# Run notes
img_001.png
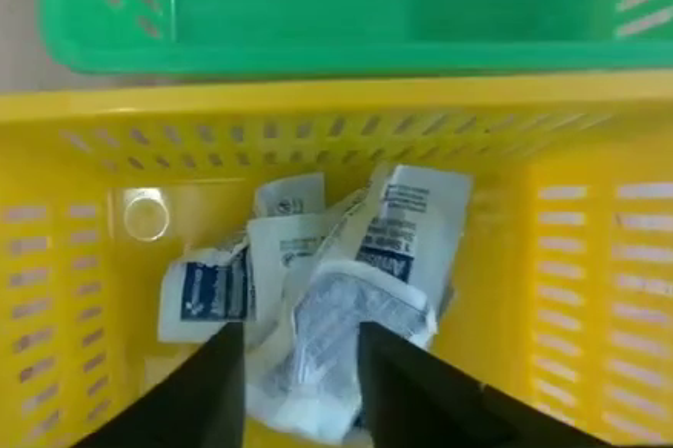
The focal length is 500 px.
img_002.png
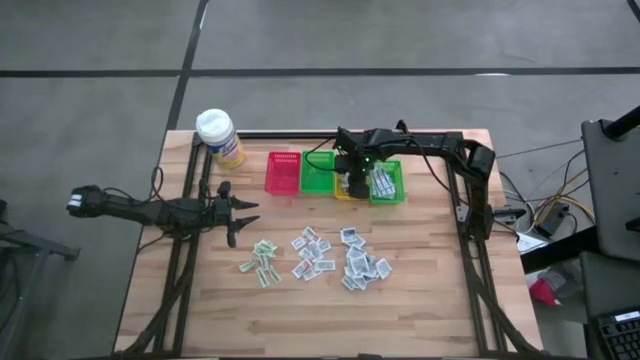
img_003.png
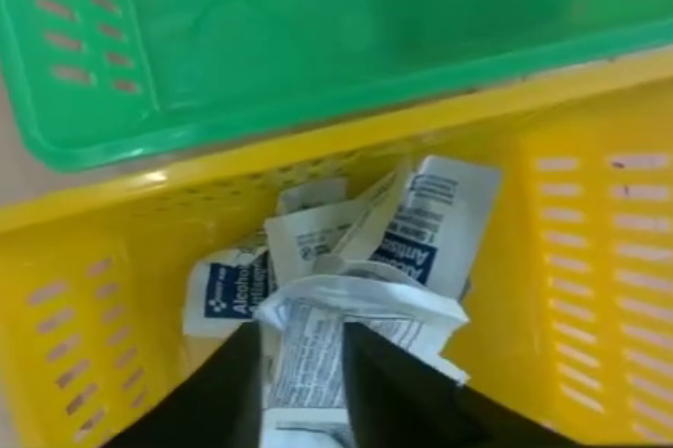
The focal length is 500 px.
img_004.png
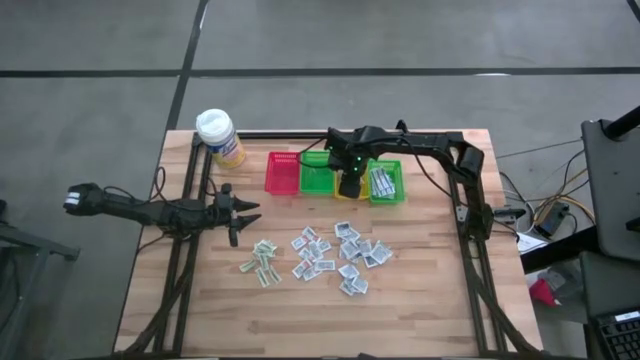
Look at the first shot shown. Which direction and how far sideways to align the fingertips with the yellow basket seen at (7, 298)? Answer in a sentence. I'd say 0.066 metres to the left.
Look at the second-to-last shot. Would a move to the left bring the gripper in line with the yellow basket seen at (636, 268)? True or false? false
